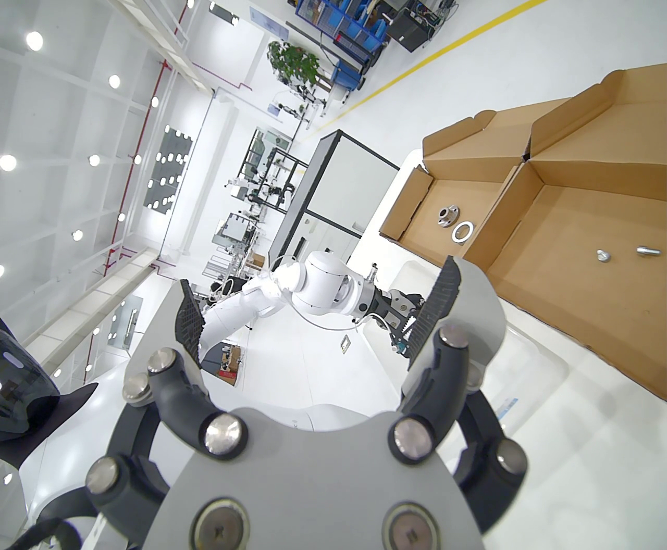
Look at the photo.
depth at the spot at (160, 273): 591 cm
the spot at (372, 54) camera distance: 474 cm
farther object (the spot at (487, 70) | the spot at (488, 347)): the spot at (487, 70)
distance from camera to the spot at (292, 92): 535 cm
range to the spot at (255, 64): 509 cm
